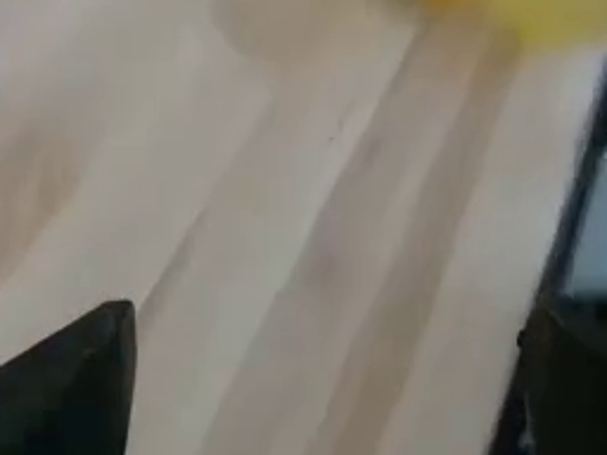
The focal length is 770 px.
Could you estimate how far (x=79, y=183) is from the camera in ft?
0.858

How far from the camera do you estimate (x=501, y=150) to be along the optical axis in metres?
0.422

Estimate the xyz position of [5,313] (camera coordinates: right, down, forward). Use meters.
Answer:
(-0.094, 0.027, 0.239)

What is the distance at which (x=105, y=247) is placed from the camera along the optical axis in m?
0.264

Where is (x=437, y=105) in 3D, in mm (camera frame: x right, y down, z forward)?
(68, -62, 394)

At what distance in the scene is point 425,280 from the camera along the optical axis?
0.366 metres

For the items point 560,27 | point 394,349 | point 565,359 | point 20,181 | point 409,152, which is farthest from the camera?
point 560,27

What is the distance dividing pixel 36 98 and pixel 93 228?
0.049 m

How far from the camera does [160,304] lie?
0.275m

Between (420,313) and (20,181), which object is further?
(420,313)

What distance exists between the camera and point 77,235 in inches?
10.17

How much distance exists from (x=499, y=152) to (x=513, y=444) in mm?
150

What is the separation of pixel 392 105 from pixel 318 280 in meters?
0.100

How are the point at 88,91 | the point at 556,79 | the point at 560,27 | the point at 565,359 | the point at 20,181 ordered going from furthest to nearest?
the point at 556,79 → the point at 560,27 → the point at 88,91 → the point at 20,181 → the point at 565,359

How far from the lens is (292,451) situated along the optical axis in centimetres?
30.2

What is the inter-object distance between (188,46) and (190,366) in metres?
0.124

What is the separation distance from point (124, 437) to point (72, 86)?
0.632 ft

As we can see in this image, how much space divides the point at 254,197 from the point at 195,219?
3.0 centimetres

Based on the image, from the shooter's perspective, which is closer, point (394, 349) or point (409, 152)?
point (394, 349)

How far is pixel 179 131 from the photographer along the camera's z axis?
0.291 meters

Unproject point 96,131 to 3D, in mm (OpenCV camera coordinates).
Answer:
(-74, -34, 269)

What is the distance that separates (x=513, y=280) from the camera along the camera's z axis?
0.409 meters
